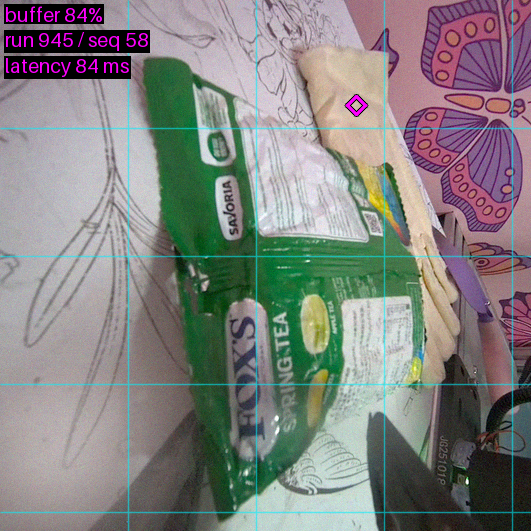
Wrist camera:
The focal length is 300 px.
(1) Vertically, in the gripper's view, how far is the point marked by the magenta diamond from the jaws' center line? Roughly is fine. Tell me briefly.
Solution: That's 8 cm up, gripper frame.
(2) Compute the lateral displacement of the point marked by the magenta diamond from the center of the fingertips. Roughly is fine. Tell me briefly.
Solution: Something like 5 cm right.
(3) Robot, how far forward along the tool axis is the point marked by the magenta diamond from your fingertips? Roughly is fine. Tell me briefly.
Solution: 19 cm more.
